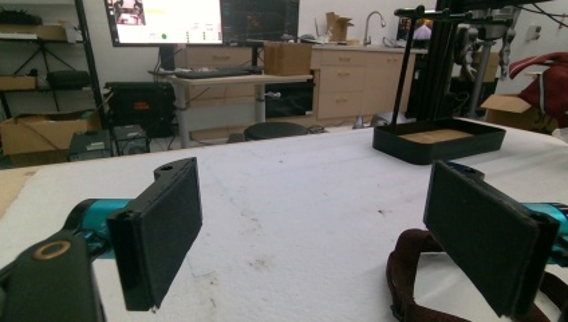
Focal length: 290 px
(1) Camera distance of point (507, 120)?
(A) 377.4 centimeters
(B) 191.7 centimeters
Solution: B
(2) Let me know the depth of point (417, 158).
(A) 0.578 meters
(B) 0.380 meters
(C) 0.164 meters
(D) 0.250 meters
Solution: B
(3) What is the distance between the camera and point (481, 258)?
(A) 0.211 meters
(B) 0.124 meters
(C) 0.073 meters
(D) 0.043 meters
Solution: C
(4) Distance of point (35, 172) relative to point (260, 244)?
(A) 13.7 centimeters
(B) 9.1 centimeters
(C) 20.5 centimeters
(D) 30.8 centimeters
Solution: D
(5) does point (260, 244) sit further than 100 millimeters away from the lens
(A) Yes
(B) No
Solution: A
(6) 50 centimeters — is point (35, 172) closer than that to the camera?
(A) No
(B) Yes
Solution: B
